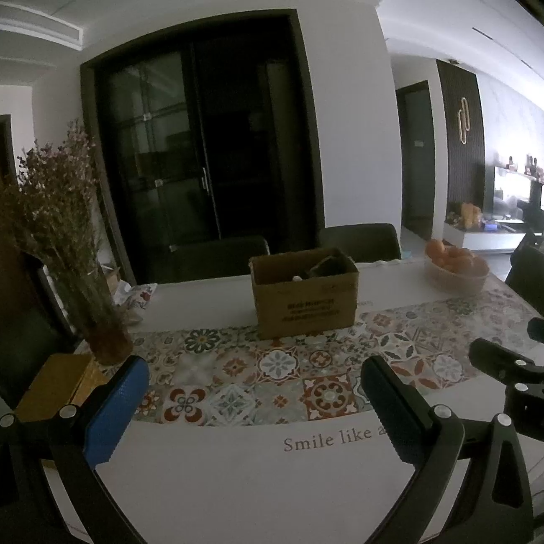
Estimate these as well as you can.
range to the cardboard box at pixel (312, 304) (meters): 0.560
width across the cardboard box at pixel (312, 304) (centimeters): 23.1
